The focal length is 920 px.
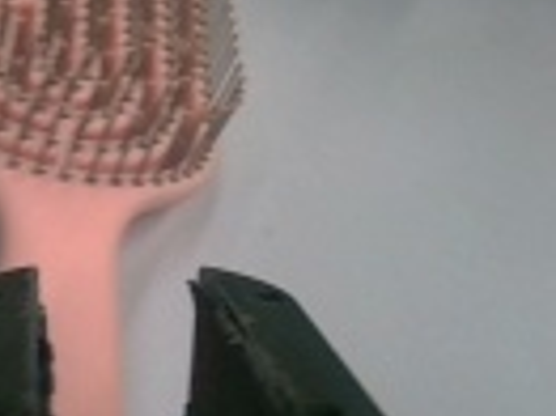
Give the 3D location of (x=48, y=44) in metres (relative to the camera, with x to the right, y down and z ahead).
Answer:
(-0.050, -0.036, 0.197)

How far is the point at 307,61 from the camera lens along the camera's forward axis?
249mm

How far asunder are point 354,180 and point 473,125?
4.5 cm

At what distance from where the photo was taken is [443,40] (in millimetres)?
276

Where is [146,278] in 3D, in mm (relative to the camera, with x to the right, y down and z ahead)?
(-27, 14, 188)

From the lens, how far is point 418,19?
27.9 cm

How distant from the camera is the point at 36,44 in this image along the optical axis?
7.73 inches

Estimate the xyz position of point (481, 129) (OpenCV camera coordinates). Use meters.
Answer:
(0.049, -0.019, 0.258)

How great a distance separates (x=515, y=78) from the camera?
27.7 cm

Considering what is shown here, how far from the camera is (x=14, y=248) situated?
0.501ft

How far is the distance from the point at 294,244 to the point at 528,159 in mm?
77

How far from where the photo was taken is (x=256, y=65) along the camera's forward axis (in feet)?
0.791

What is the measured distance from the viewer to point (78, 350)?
0.469 ft

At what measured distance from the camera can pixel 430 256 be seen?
22.3 centimetres
